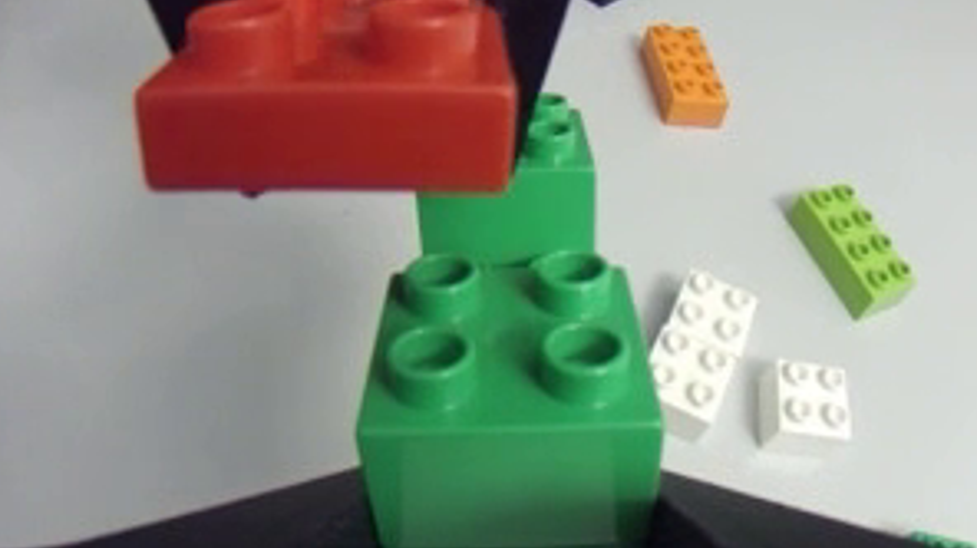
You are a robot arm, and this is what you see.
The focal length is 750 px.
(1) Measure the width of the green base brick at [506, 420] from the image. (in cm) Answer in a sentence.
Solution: A grasp on the green base brick at [506, 420] requires a jaw opening of about 3.1 cm.
